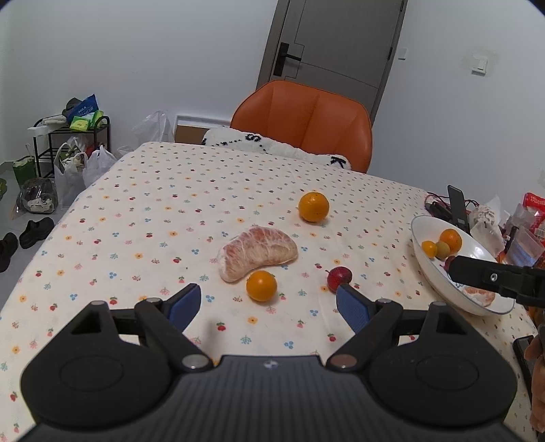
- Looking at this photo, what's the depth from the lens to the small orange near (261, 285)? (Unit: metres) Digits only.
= 0.198
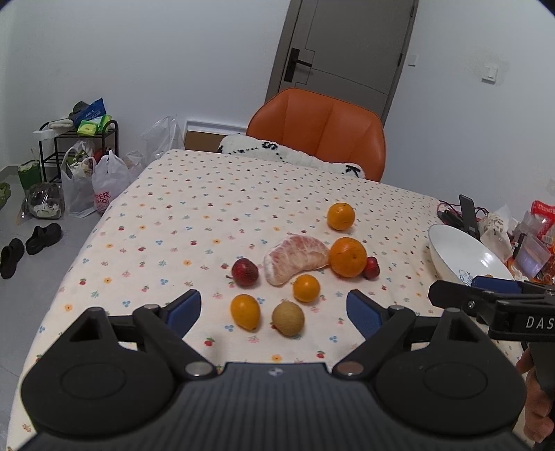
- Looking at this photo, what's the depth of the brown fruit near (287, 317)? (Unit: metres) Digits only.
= 0.194
